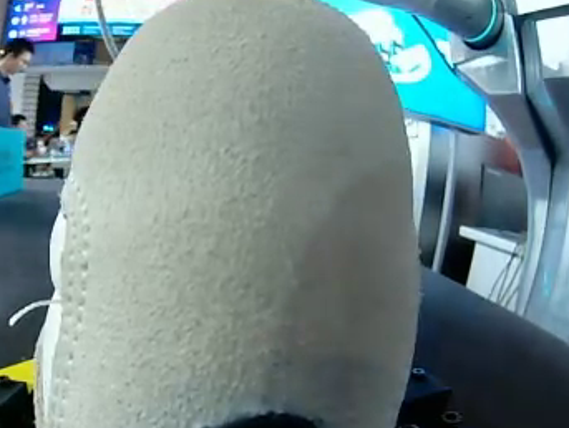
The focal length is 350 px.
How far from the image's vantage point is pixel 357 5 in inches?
60.09

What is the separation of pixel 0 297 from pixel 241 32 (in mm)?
231

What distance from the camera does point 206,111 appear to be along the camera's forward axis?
0.05 m

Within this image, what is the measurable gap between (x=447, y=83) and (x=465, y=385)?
1.84 meters

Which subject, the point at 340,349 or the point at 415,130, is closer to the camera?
the point at 340,349

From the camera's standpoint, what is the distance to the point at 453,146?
185.6 cm

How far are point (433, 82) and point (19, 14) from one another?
22.072ft

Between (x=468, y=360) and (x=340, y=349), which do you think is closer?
(x=340, y=349)

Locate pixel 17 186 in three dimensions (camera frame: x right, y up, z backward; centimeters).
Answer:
(-56.5, 6.4, -59.4)

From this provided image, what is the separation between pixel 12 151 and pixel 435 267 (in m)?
2.06

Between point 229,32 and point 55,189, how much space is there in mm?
794

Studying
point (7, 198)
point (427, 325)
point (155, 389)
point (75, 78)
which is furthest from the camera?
point (75, 78)

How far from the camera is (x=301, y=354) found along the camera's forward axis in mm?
47

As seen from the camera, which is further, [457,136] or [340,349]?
[457,136]

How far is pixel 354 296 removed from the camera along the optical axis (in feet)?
0.17

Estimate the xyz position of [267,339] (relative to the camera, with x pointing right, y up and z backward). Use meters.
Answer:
(-0.002, -0.017, -0.045)

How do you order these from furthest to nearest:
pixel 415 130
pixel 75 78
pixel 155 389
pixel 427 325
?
1. pixel 75 78
2. pixel 415 130
3. pixel 427 325
4. pixel 155 389

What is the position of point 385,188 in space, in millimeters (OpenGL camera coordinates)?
(17, 4, -56)

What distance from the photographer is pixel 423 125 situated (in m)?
2.01

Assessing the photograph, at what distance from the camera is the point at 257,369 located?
45 mm

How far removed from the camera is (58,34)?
4.73 metres

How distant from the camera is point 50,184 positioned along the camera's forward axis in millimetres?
742

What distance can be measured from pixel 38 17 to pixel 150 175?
7.15 m
